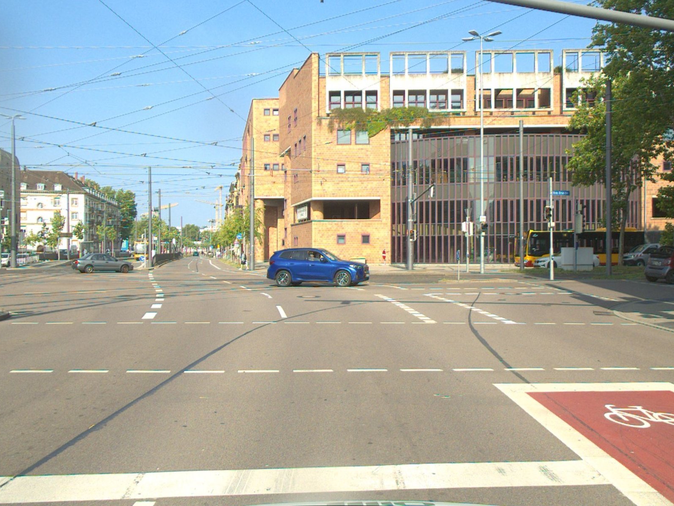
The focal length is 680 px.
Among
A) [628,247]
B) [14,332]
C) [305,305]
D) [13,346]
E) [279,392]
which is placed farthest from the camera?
[628,247]

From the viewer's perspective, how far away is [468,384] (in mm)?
7907

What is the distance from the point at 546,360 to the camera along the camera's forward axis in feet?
32.1

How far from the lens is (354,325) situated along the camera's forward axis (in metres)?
14.2

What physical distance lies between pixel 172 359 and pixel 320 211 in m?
59.6

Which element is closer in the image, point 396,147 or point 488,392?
point 488,392

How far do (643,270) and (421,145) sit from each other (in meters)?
37.7

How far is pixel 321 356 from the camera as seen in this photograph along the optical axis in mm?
9892

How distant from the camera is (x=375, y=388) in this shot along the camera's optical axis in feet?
25.1

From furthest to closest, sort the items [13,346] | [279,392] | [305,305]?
[305,305] > [13,346] > [279,392]

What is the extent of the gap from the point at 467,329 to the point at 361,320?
2.62m

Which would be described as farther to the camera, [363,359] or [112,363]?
[363,359]

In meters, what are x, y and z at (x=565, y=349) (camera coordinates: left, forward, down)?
(-3.69, 10.96, 1.48)

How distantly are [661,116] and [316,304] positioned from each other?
23.4 m

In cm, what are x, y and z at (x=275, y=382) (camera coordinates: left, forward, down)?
(71, 794, 144)

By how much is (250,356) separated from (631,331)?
325 inches

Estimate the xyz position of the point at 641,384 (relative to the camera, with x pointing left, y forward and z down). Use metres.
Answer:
(-3.59, 7.98, 1.47)

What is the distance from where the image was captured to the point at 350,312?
17.1 m

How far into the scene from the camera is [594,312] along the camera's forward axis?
1835cm

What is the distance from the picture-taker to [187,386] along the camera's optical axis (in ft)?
25.3

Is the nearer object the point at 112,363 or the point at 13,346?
the point at 112,363

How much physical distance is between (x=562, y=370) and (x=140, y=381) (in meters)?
5.34

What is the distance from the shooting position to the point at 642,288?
2602 centimetres
